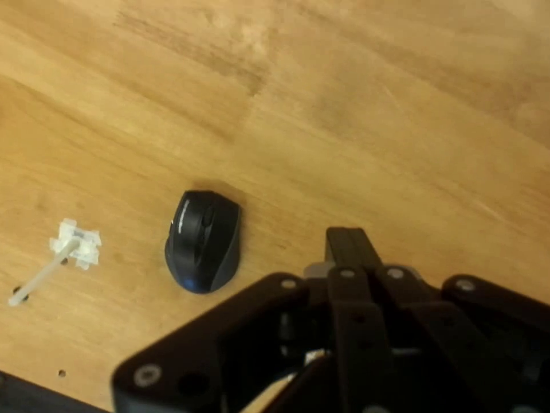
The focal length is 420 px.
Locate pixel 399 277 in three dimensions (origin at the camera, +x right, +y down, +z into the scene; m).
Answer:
(0.037, 0.021, 0.126)

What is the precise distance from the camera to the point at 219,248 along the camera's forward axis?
381 millimetres

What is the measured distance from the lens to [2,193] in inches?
15.55

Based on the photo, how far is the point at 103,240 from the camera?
16.13 inches

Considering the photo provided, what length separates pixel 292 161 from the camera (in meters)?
0.389

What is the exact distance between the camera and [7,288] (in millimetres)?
423

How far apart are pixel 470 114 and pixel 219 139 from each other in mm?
225

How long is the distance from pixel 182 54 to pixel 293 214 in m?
0.175

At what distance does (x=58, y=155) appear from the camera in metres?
0.385

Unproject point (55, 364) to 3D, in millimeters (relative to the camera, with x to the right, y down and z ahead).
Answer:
(-237, 171, 449)

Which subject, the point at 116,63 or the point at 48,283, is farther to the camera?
the point at 48,283

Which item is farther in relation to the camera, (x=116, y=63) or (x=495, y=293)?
(x=116, y=63)

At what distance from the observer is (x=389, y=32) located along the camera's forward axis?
0.358 metres

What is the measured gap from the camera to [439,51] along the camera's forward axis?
0.363 metres

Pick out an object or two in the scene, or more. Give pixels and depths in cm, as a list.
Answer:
- mouse (203, 242): 37.6 cm

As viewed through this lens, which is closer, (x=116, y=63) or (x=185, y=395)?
(x=185, y=395)

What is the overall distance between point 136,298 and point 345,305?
1.208 ft
